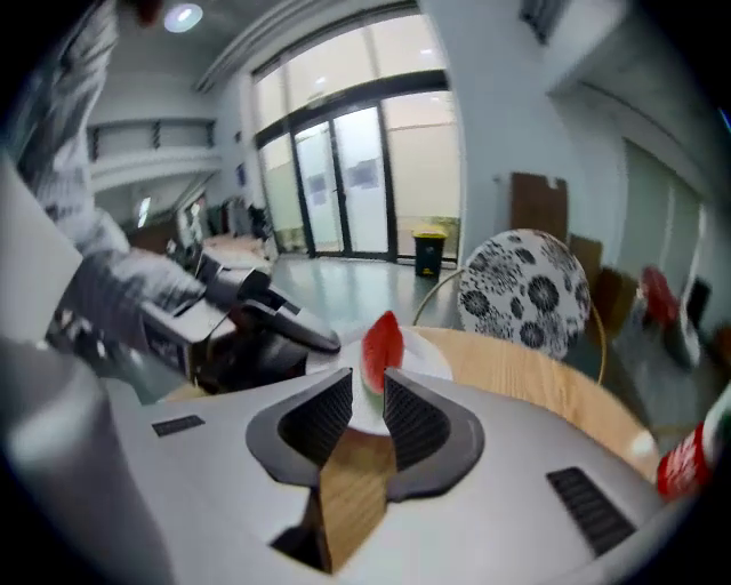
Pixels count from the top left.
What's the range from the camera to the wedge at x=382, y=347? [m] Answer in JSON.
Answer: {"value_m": 0.149}
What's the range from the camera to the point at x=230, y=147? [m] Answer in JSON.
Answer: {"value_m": 2.409}
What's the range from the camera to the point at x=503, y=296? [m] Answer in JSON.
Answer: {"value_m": 0.438}
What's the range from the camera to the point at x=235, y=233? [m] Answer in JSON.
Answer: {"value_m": 2.742}
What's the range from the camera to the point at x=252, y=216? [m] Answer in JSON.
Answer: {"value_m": 2.682}
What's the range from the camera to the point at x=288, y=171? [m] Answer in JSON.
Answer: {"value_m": 2.635}
